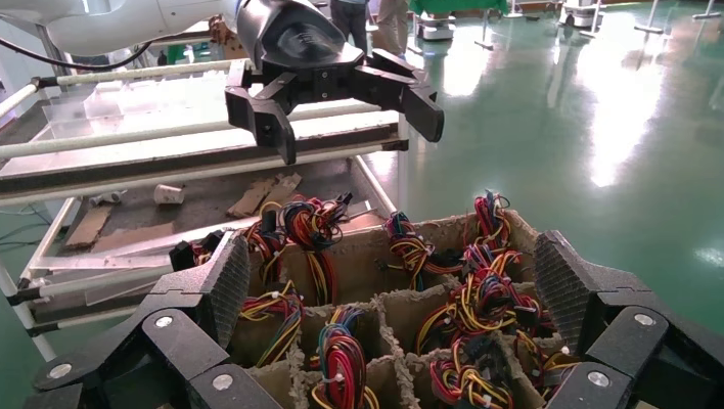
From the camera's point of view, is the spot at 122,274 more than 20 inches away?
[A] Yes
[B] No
[A] Yes
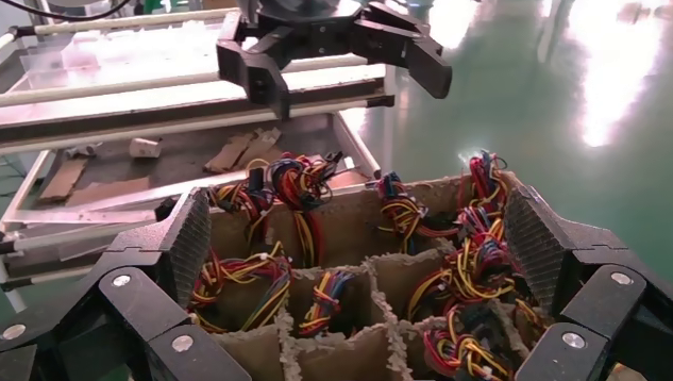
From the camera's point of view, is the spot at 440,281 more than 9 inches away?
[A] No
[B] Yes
[B] Yes
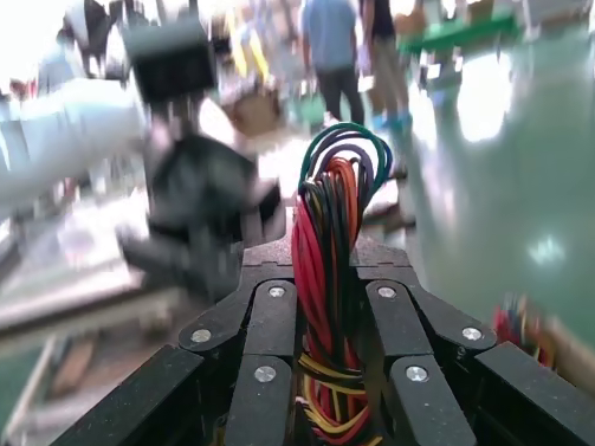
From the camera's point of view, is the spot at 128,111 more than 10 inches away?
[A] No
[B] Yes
[B] Yes
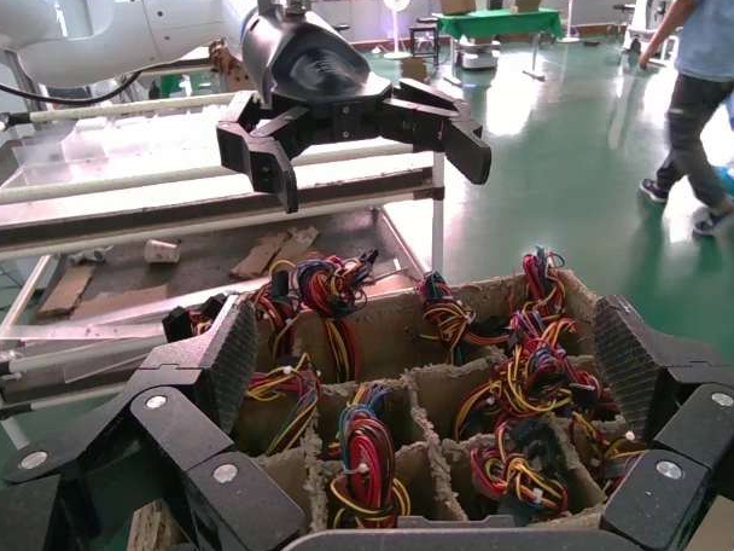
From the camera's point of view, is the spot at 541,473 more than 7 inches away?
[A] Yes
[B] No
[A] Yes
